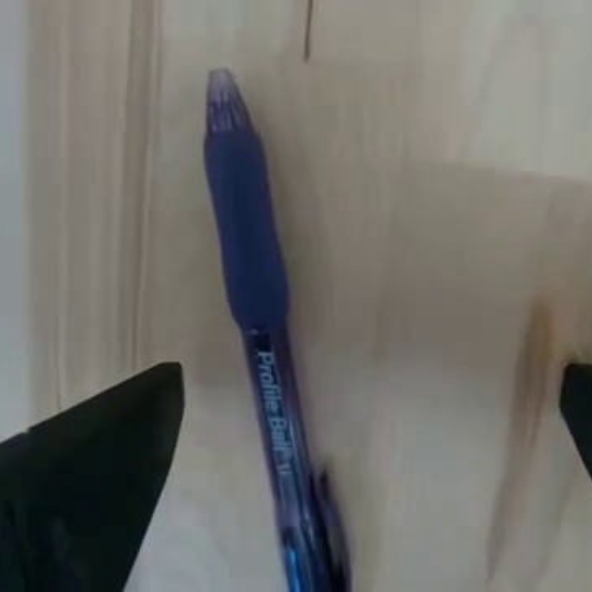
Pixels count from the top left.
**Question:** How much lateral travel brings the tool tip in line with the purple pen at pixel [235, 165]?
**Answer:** 2.7 cm to the left

